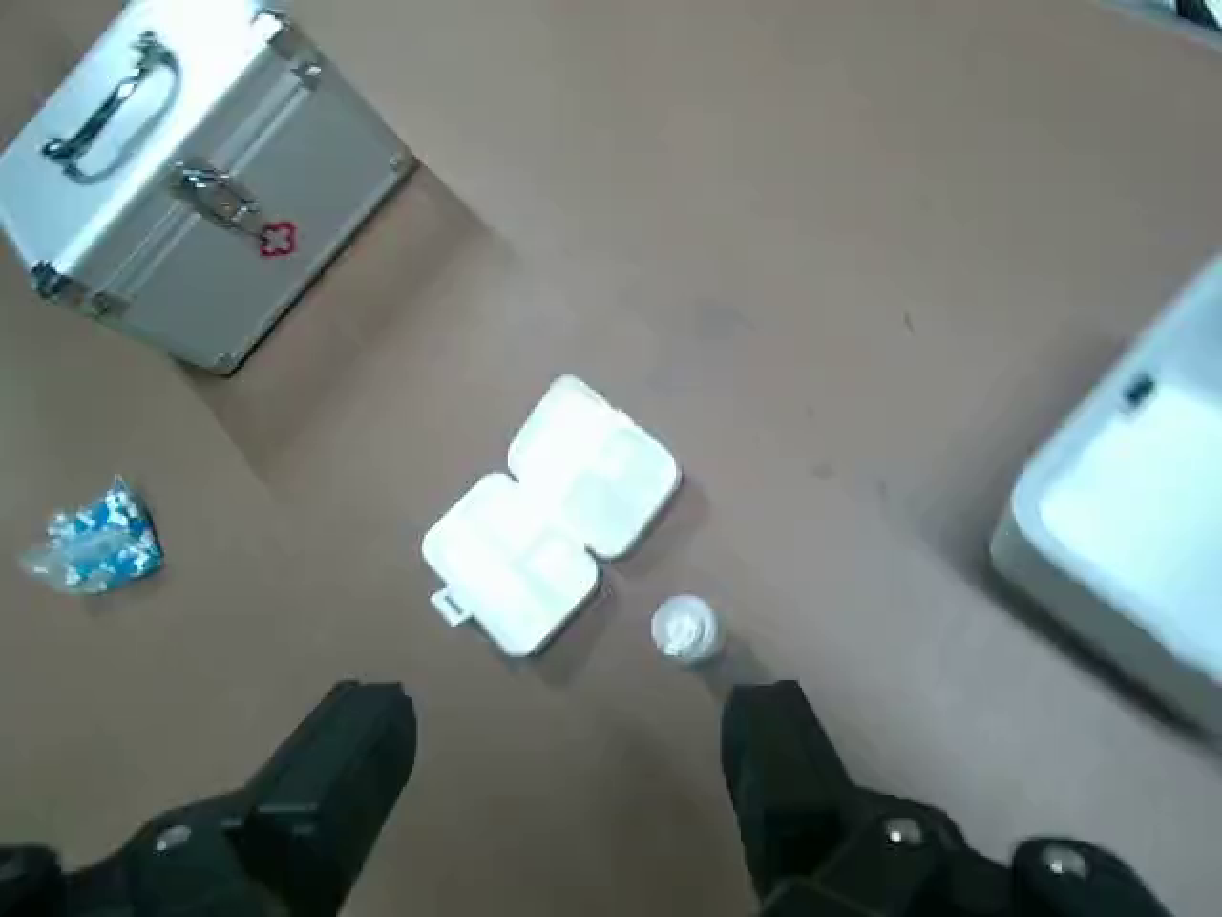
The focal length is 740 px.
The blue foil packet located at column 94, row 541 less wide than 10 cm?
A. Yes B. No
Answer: A
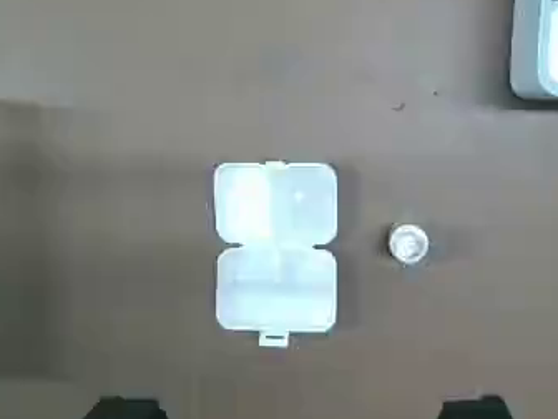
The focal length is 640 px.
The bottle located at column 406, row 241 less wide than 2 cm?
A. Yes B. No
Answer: B
